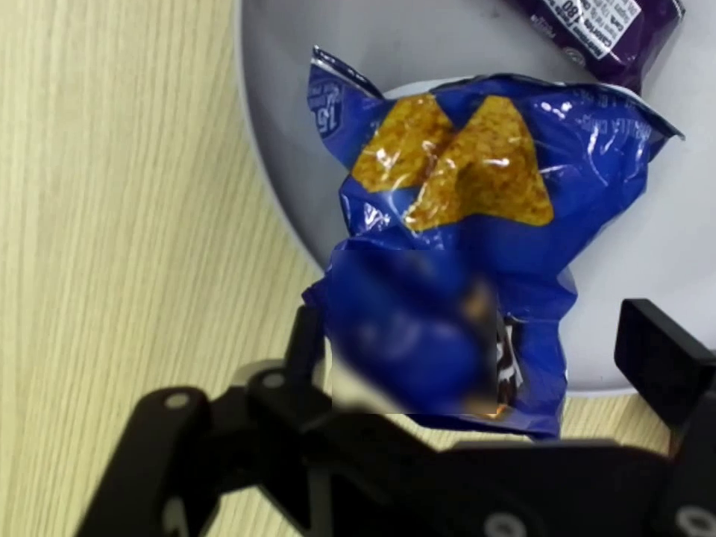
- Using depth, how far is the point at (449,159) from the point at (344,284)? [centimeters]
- Approximately 5.2 centimeters.
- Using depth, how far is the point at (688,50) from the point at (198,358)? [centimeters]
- Approximately 23.0 centimeters.
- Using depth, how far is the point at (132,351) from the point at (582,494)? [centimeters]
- Approximately 20.7 centimeters.
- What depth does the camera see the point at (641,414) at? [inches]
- Approximately 9.6 inches.
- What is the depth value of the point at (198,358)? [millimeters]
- Approximately 241 millimeters.
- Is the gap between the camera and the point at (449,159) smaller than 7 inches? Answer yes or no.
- Yes.
